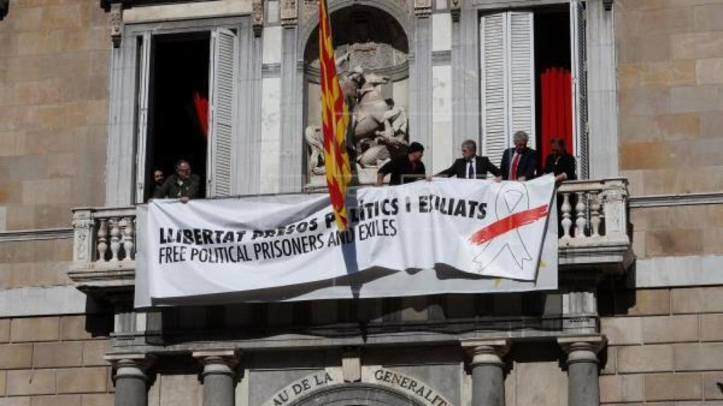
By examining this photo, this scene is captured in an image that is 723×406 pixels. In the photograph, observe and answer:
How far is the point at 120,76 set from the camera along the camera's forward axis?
32.6 metres

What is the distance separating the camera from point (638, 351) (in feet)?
96.4

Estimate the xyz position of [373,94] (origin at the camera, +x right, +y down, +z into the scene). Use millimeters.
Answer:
(177, -1658, 31984)

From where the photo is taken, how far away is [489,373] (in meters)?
29.3

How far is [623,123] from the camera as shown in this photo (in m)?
30.5

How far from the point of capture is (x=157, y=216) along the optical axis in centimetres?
3069

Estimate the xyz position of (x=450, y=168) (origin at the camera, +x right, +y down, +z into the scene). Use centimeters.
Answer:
(128, -49, 3025)

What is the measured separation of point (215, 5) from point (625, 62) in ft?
21.2

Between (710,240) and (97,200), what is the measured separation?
30.6ft

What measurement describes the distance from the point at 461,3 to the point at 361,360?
5.63 metres

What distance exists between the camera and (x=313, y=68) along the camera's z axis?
32375mm

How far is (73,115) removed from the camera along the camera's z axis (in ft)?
107

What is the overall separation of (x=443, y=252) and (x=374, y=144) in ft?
9.41

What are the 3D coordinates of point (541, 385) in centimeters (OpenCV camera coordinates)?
(252, 256, 2947)

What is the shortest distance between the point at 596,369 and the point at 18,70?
10.5m

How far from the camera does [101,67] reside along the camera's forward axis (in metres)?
32.8

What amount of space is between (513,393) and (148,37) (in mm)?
8160

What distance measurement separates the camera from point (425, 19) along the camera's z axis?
31.6 meters
